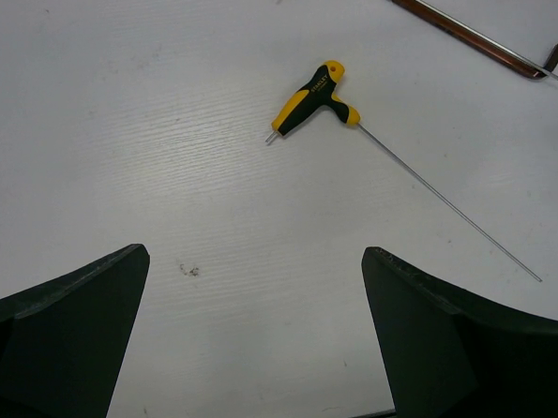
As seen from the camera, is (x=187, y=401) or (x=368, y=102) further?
(x=368, y=102)

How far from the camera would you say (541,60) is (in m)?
0.322

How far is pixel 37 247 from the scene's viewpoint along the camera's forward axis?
29.7 cm

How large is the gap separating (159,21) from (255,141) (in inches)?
5.50

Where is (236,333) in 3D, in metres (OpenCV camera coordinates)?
(-0.034, 0.100, 0.293)

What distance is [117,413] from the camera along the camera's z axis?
284 millimetres

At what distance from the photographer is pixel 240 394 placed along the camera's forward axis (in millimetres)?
288

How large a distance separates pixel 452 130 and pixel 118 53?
0.296 m

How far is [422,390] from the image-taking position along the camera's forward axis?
0.095 m

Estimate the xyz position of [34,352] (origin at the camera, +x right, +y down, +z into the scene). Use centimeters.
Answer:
(-5.4, 3.2, 7.8)

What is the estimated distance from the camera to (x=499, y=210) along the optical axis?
1.008 feet

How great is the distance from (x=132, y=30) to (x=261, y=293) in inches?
10.06

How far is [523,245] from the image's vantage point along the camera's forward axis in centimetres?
30.4

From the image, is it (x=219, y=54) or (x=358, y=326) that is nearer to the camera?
(x=358, y=326)

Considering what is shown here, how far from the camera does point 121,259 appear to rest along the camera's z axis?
0.408ft
